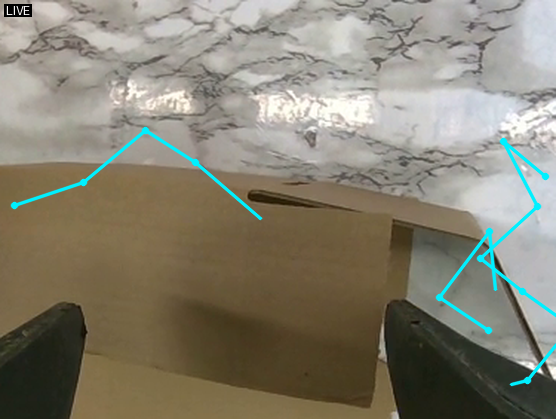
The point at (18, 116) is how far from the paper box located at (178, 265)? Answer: roughly 18.1 cm
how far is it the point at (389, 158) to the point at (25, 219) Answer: roughly 14.8 cm
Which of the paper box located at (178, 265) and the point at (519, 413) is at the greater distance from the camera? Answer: the paper box located at (178, 265)
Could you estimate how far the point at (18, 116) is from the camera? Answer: roughly 30.2 cm
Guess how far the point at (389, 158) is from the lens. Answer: roughly 25.3 cm
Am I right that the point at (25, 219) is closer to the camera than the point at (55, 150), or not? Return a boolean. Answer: true
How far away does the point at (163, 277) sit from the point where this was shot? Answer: roughly 17.2 cm
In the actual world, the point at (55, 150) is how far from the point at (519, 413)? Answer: roughly 27.1 cm
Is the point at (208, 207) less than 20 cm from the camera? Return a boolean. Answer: true
